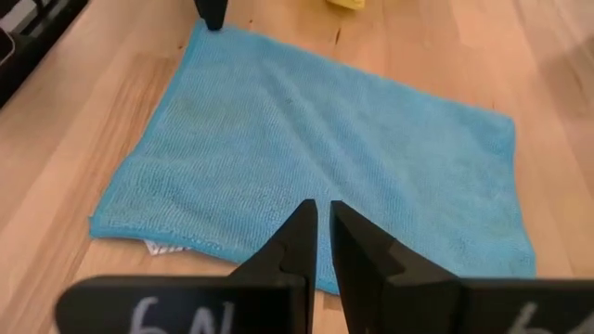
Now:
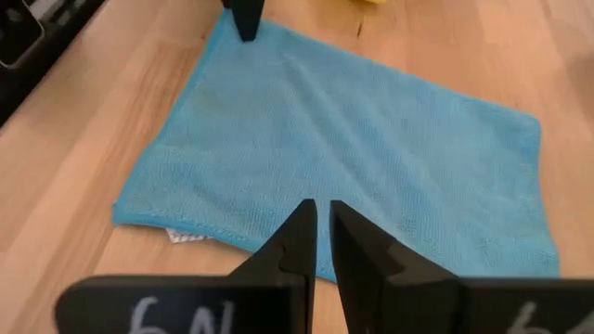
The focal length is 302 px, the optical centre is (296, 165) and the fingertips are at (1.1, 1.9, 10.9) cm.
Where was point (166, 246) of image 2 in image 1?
[145, 258]
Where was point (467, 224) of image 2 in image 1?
[445, 225]
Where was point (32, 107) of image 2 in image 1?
[5, 120]
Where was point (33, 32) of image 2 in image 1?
[4, 46]
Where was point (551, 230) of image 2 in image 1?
[527, 229]
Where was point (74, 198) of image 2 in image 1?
[49, 212]
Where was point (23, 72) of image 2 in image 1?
out of view
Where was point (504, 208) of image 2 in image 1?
[481, 208]
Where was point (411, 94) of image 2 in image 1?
[389, 98]
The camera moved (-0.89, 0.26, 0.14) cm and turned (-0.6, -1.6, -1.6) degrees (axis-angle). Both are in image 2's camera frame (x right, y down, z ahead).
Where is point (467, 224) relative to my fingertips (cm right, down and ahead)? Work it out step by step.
Same point in image 1: (445, 225)
Lens distortion: small
With the camera's turn undone = (445, 225) rotated by (0.6, 1.6, 1.6) degrees = (454, 227)
Parallax in x = 454 − 467 = -13 px
Pixels from centre = 454 − 296 = 158 px
Depth = (focal length × move right − pixels from centre × move ahead) / parallax = (302 × (-0.89) − 158 × 0.14) / (-13) = (-268.78 − 22.12) / (-13) = -290.9 / (-13) = 22.4 cm
Right of the camera = (x − centre x) × depth / focal length = (467 − 296) × 22.4 / 302 = 12.7 cm
Down from the camera = (y − centre y) × depth / focal length = (224 − 165) × 22.4 / 302 = 4.4 cm
From the fingertips = (right, down, depth) − fingertips = (12.7, 4.4, 22.4) − (1.1, 1.9, 10.9) = (11.6, 2.5, 11.5) cm
If I closed now, would that point be between the fingertips? no
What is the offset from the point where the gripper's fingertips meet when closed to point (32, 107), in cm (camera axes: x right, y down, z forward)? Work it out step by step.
Same point in image 1: (5, 120)
Lens distortion: small, but the point shifts too little to triangulate reliably
Estimated depth ≈ 20.4 cm
Right of the camera ≈ -18.1 cm
Down from the camera ≈ -4.0 cm
From the fingertips = (right, down, depth) − fingertips = (-18.1, -4.0, 20.4) − (1.1, 1.9, 10.9) = (-19.2, -5.9, 9.5) cm
If I closed now, would that point be between the fingertips? no
